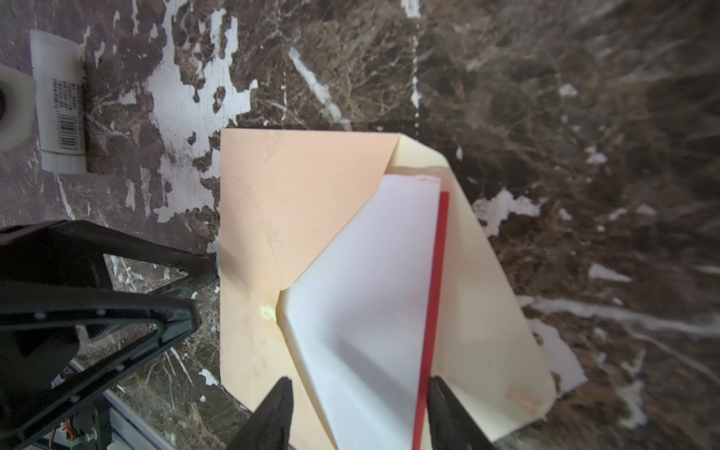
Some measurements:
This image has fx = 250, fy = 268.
Which lateral side of the fingertips, as seen in the photo, is the white glue stick at column 63, row 149 on?
left
which way from the envelope at column 298, row 180 are the jaws in the image, right or left?
right
Against the envelope at column 298, row 180, is the white glue stick at column 63, row 149 nearer to or farther from the camera? Reply closer or farther.
farther
